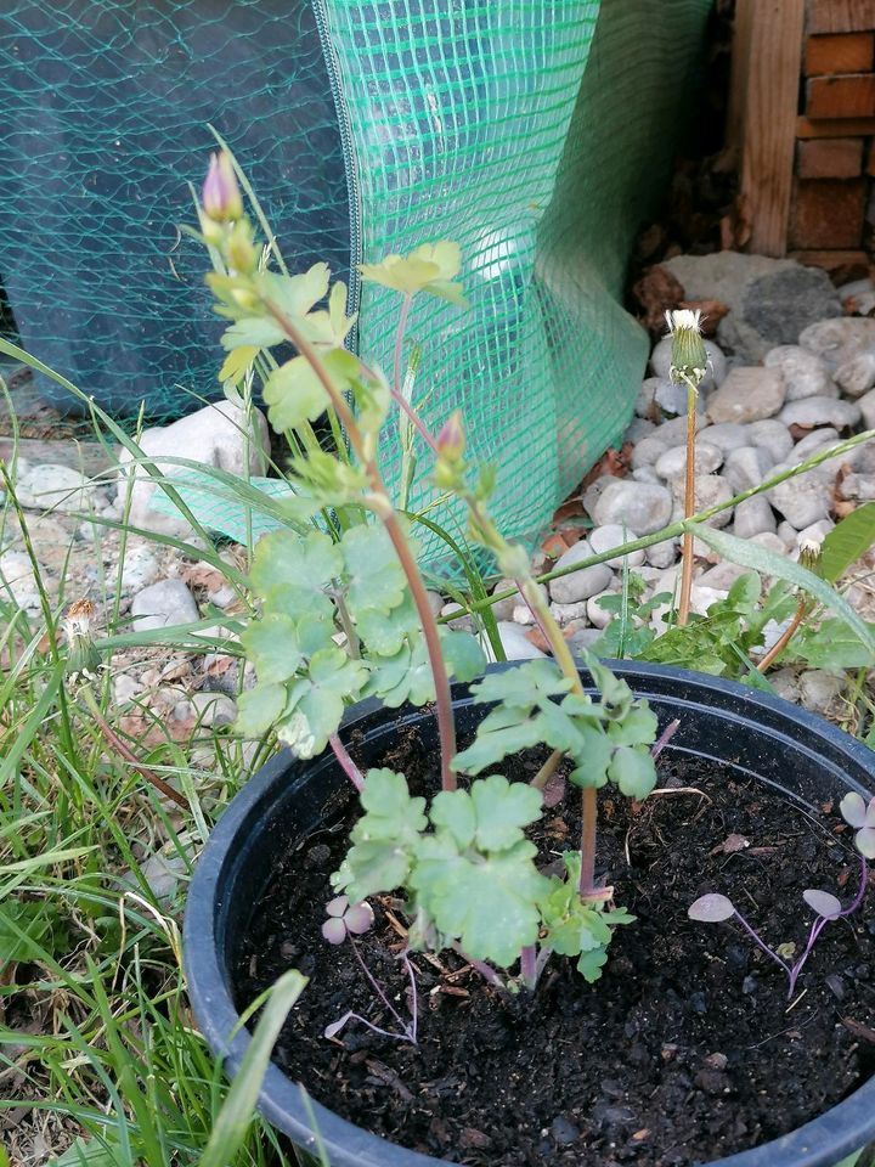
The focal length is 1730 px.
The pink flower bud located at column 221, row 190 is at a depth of 0.478 meters.
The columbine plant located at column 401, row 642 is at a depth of 0.581 meters.
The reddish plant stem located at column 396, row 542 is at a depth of 0.523 meters.
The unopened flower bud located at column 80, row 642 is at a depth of 0.723 meters.
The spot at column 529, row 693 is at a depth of 0.546 meters.
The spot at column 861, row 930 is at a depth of 0.634 meters.
